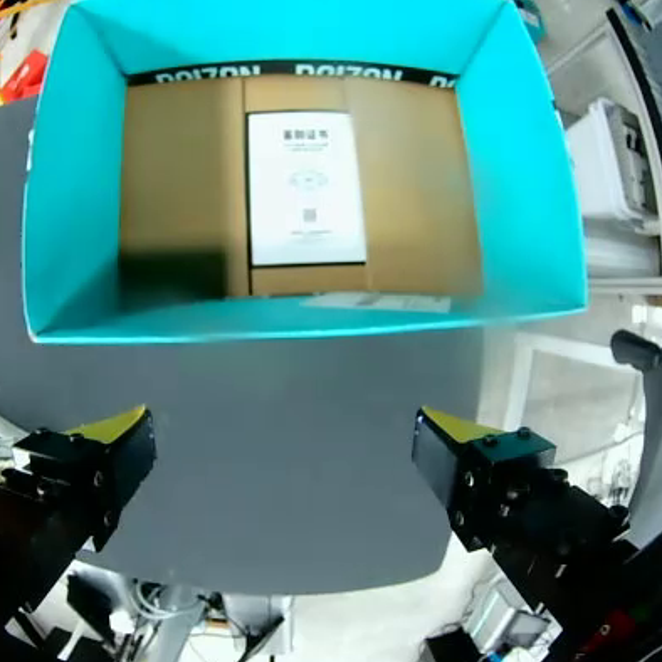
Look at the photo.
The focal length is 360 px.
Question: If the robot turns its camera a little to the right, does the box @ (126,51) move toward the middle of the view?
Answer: No.

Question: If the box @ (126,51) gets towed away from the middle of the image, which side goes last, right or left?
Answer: Right.

